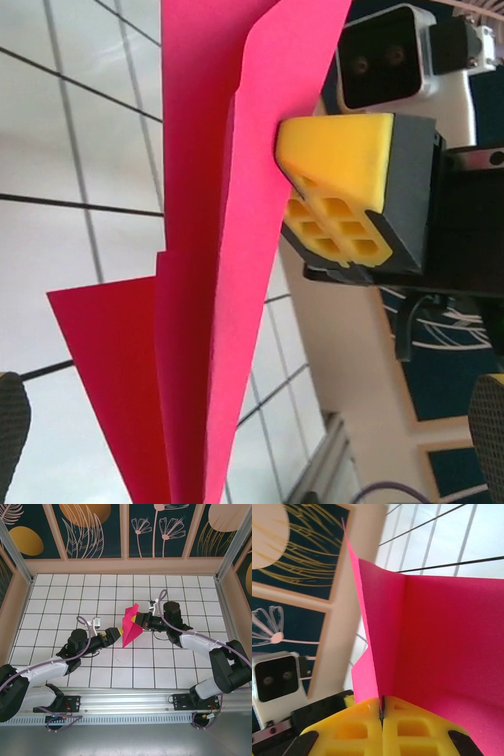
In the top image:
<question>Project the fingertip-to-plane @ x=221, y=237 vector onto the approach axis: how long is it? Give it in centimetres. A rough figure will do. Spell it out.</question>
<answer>four centimetres</answer>
